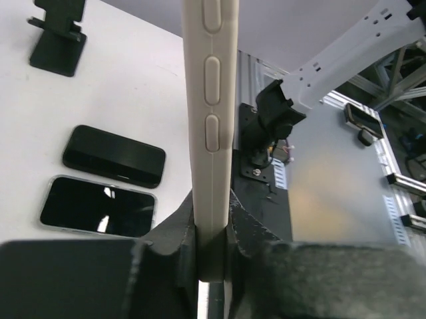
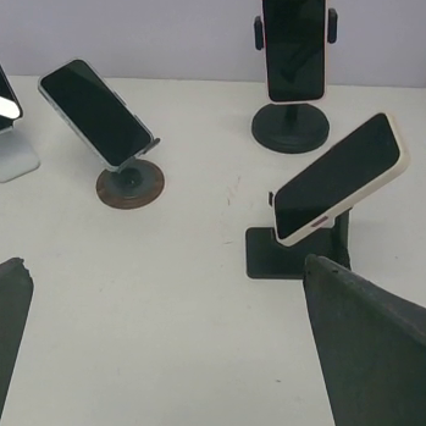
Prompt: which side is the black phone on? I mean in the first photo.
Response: Left.

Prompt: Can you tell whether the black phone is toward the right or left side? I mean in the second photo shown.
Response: Left.

